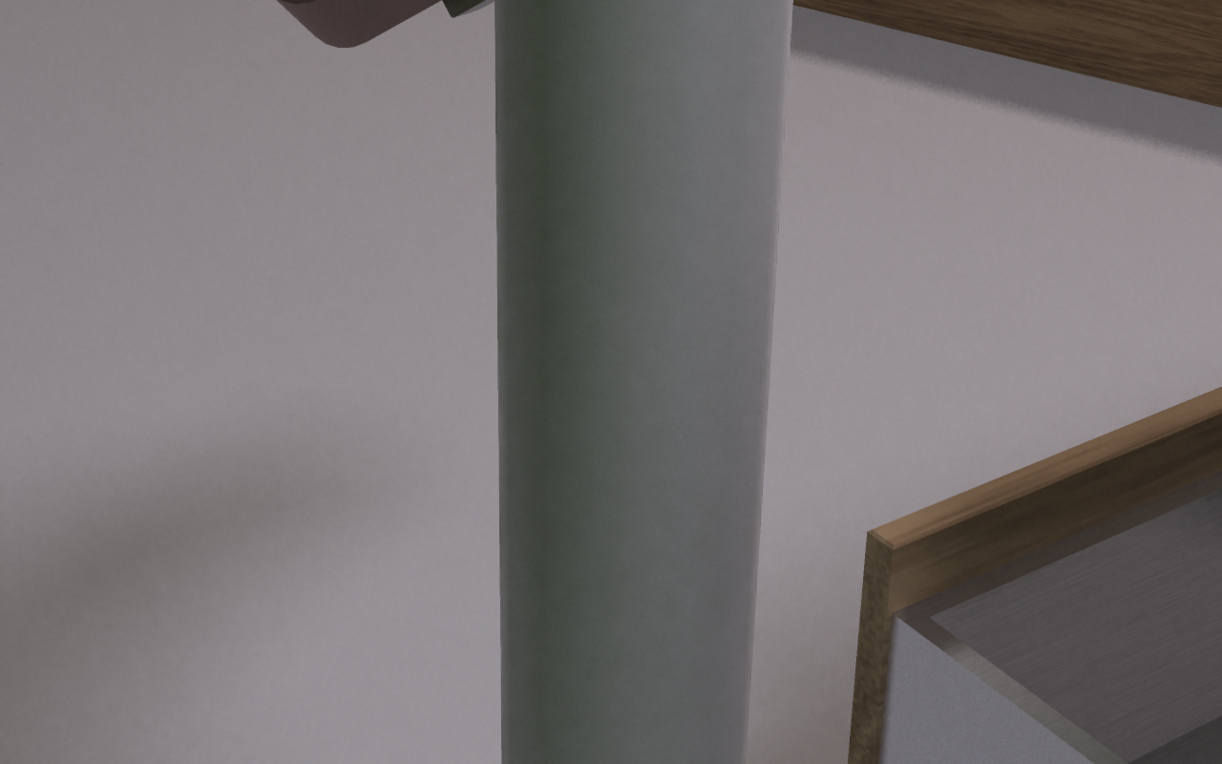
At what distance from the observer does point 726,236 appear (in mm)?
431

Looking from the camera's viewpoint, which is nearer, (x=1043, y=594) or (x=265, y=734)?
(x=1043, y=594)

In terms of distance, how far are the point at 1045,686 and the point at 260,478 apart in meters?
0.383

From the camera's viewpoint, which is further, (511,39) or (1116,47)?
(1116,47)

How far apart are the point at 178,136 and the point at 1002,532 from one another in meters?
0.705

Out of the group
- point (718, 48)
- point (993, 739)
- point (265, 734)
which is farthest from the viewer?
point (265, 734)

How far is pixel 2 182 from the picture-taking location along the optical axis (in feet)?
4.163

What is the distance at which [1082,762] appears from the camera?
675 mm

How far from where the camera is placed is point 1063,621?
77.4cm

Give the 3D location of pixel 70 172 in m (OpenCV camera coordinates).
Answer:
(-0.290, -0.112, 1.281)

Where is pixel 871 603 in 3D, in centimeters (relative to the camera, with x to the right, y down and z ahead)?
(8.0, 6.8, 73.6)

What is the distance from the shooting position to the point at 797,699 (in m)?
0.897

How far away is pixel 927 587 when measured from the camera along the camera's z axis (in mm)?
737

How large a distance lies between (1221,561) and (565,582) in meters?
0.408

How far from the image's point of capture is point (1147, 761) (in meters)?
0.836

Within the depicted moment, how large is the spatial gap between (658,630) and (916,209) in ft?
2.664

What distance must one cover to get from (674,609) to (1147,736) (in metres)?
0.412

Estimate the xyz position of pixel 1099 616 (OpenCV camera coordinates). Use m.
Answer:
(0.161, 0.077, 0.785)

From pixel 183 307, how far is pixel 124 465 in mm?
142

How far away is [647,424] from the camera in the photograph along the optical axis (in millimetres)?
447

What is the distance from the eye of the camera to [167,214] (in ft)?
4.067

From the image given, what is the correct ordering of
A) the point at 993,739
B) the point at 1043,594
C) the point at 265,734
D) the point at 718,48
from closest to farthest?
1. the point at 718,48
2. the point at 993,739
3. the point at 1043,594
4. the point at 265,734
